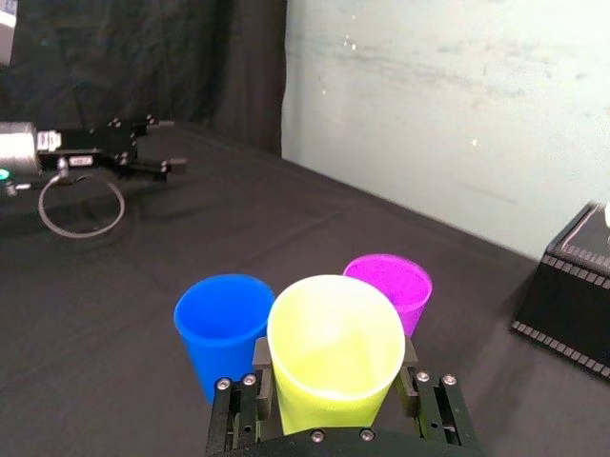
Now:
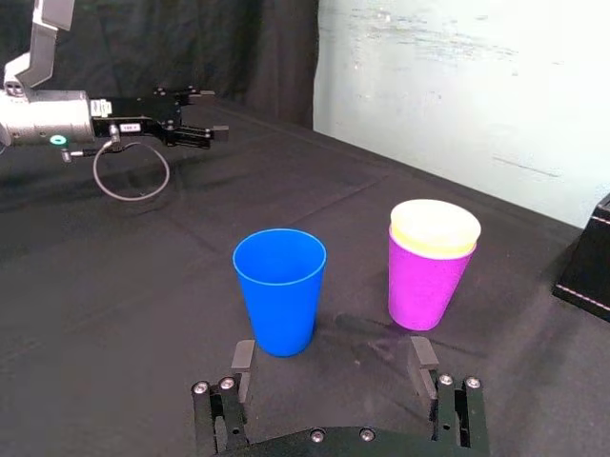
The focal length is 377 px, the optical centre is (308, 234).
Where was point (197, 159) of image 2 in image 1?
[158, 188]
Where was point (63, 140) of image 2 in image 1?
[5, 174]
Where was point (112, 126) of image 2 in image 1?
[61, 159]
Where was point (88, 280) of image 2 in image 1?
[26, 327]
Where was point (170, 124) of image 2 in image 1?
[123, 157]
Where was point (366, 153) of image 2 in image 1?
[331, 182]
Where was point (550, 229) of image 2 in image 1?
[509, 262]
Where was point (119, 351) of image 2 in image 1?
[53, 412]
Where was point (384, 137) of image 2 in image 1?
[352, 161]
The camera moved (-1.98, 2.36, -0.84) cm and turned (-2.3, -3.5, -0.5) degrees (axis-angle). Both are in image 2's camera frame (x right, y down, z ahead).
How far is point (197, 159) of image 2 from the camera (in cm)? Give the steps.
Match in image 1: (158, 188)
Lens distortion: small
With the camera's turn undone = (158, 188) rotated by (2.3, 3.5, 0.5) degrees = (184, 173)
Disparity in y = 173 - 159 = 14 px
Pixels from centre = 173 - 234 = -61 px
Depth = (focal length · move down - pixels from centre · move ahead) / disparity = (377 · 2.36 - (-61) · (-0.84)) / 14 = (889.72 - 51.24) / 14 = 838.48 / 14 = 59.9 cm
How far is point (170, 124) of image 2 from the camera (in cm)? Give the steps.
Match in image 1: (123, 157)
Lens distortion: small
With the camera's turn undone = (123, 157) rotated by (2.3, 3.5, 0.5) degrees = (150, 142)
Disparity in x = 150 - 170 = -20 px
Pixels from centre = 150 - 308 = -158 px
Depth = (focal length · move right - pixels from centre · move ahead) / disparity = (377 · (-1.98) - (-158) · (-0.84)) / (-20) = (-746.46 - 132.72) / (-20) = -879.18 / (-20) = 44.0 cm
